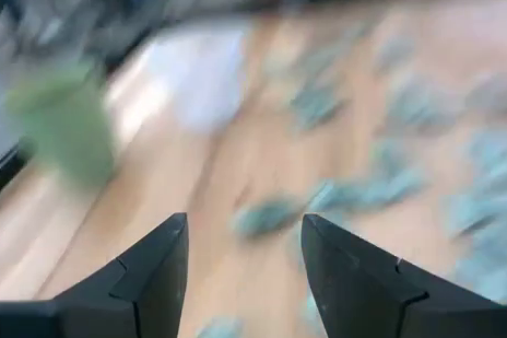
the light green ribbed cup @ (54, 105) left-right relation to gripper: left
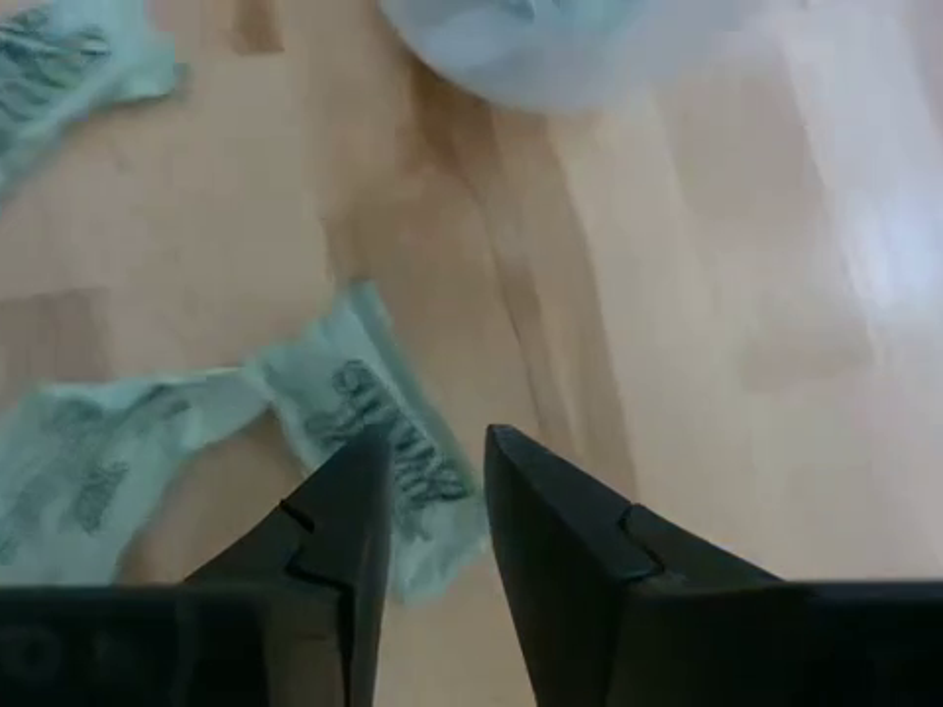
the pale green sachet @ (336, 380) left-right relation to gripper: left
